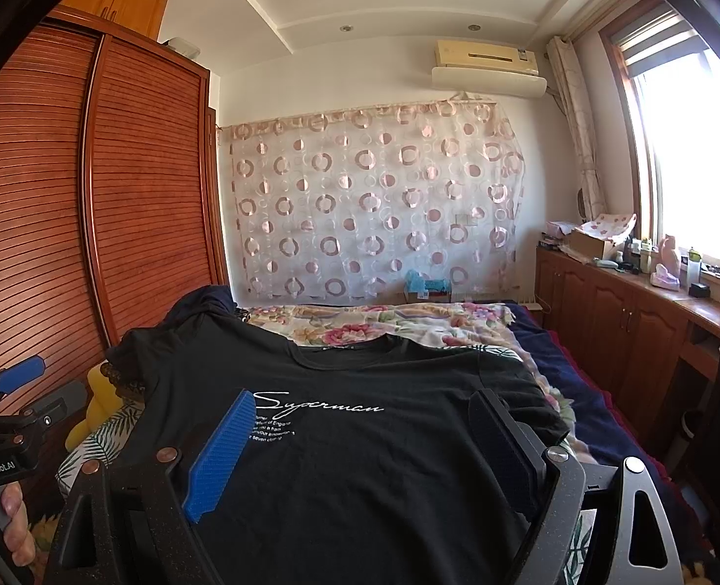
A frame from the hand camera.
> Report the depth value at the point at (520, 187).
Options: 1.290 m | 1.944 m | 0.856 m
1.944 m
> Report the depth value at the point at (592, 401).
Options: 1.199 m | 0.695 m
0.695 m
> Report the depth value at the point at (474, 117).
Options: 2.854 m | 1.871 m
1.871 m
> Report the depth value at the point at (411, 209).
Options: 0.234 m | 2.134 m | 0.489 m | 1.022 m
2.134 m
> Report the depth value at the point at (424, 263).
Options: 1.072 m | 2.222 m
2.222 m
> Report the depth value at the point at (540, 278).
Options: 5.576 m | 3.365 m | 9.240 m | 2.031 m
2.031 m
